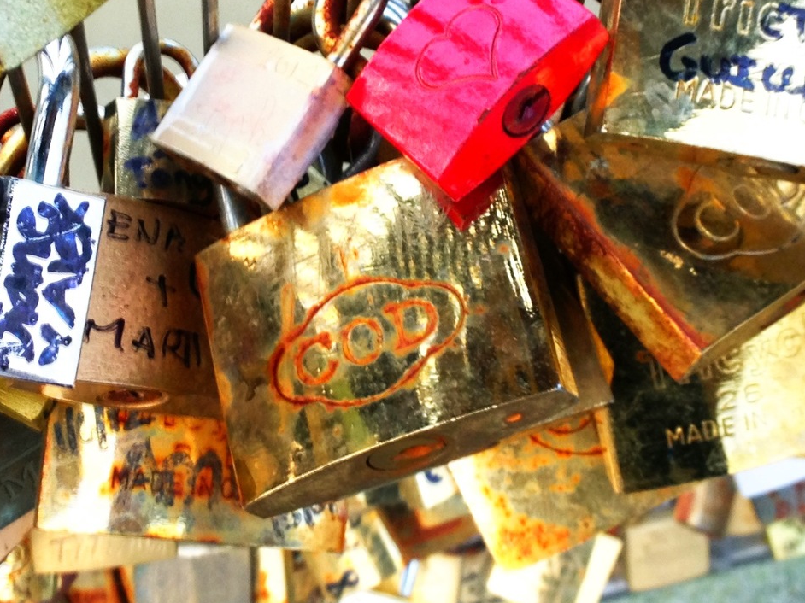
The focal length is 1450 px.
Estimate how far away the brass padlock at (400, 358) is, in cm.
25.3
